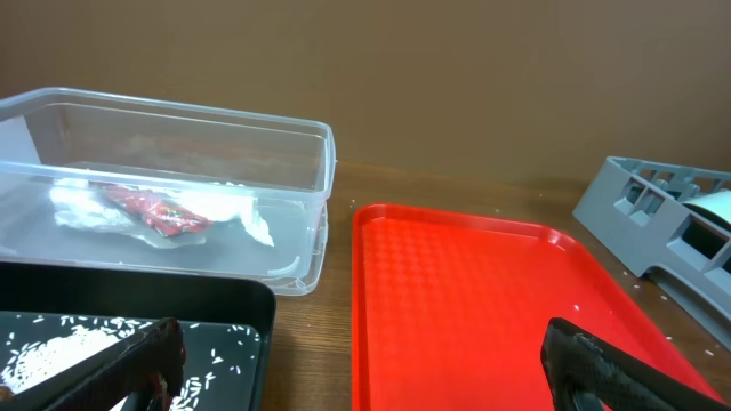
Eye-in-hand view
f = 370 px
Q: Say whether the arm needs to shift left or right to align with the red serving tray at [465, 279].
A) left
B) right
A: B
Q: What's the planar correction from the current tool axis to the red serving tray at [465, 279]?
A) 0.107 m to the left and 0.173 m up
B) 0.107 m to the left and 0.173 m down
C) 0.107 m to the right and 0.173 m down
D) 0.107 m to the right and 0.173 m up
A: C
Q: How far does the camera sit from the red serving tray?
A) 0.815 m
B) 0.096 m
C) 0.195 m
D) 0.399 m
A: D
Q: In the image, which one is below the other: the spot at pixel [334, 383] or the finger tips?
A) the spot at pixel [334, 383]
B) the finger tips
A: A
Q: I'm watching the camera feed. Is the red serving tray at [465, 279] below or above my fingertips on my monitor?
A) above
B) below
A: A
